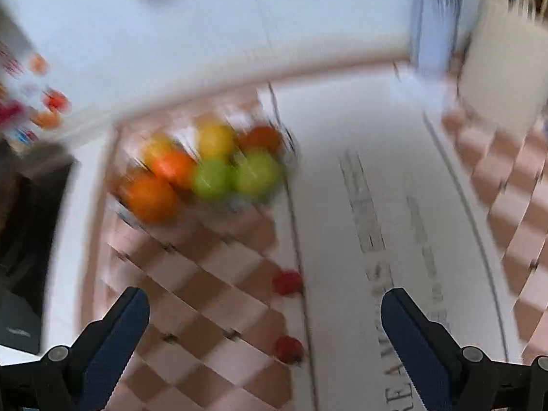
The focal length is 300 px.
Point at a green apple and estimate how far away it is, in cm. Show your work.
Pixel: (256, 176)
Edge pixels: (238, 191), (273, 157)
Apparent size = √((273 - 238)² + (191 - 157)²) = 49 px
True size ≈ 5.8 cm
Depth = focal length · true size / apparent size = 300 · 5.8 / 49 = 35.5 cm
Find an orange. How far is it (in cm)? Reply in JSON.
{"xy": [151, 199], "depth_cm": 34.4}
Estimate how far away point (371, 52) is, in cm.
47.6
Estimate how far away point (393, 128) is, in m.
0.40
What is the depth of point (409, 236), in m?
0.32
